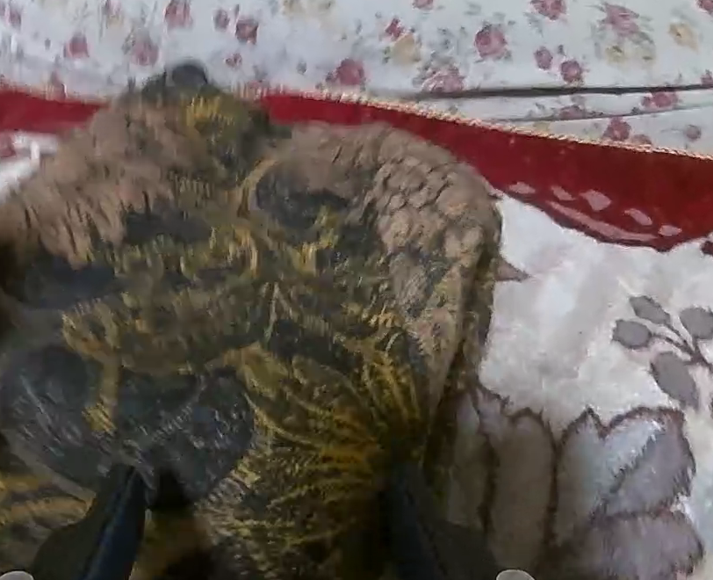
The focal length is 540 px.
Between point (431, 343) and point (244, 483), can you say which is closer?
point (244, 483)

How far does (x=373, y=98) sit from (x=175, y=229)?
269mm

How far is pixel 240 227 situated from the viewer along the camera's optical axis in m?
0.201

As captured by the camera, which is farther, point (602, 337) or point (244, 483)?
point (602, 337)

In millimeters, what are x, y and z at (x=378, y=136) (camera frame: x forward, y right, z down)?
(225, 11, -65)

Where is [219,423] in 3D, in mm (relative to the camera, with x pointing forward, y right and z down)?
(127, -33, 33)

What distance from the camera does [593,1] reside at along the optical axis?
14.31 inches

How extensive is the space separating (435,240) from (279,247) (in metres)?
0.054

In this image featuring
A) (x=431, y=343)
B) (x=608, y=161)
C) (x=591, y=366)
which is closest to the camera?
(x=431, y=343)

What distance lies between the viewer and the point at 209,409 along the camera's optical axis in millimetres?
129

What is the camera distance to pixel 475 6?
1.241 ft

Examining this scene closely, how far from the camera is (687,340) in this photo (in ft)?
0.777

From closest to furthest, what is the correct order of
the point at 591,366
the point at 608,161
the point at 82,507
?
1. the point at 82,507
2. the point at 591,366
3. the point at 608,161

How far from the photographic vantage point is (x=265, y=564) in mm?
107

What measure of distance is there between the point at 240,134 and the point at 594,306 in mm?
193

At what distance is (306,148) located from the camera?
0.237 meters

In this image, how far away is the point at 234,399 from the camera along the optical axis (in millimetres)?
132

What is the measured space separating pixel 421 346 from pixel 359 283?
0.031 m

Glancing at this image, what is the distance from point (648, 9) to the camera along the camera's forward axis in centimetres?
35.7

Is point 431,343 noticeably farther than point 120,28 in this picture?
No

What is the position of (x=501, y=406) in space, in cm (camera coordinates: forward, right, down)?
(19.3, 5.5, 4.2)

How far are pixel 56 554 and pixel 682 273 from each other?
32.6cm

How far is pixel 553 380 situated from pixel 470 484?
6.6 cm
